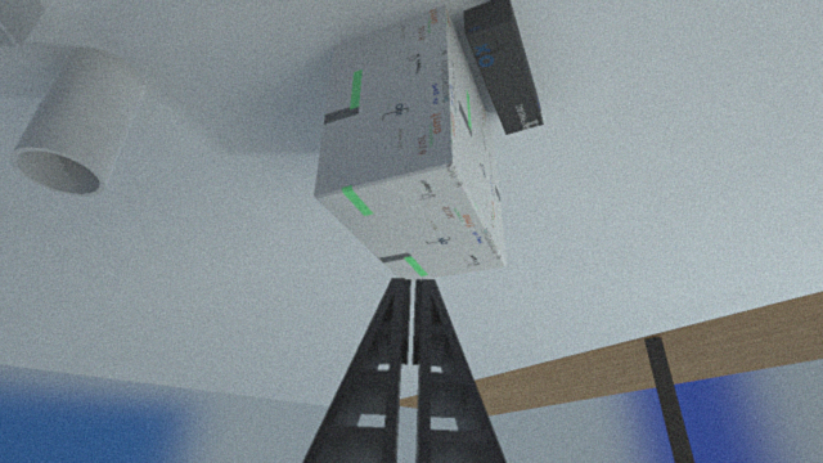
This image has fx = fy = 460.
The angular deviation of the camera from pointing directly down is 60 deg.
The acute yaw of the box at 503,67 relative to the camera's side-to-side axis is 66 deg.
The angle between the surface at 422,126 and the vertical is 0 deg.
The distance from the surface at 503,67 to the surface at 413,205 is 7 centimeters.
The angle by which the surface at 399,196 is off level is 0 deg.
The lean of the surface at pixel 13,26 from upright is 1 deg.
